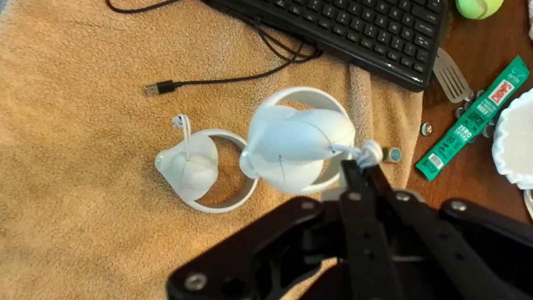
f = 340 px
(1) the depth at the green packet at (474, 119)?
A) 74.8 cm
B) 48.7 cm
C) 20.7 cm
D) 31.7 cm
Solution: B) 48.7 cm
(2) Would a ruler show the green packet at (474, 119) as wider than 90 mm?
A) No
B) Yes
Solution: A) No
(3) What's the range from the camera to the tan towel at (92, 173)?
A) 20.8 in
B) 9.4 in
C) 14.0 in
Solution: C) 14.0 in
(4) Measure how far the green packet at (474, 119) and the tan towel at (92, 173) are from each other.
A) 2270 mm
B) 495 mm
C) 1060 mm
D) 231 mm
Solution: B) 495 mm
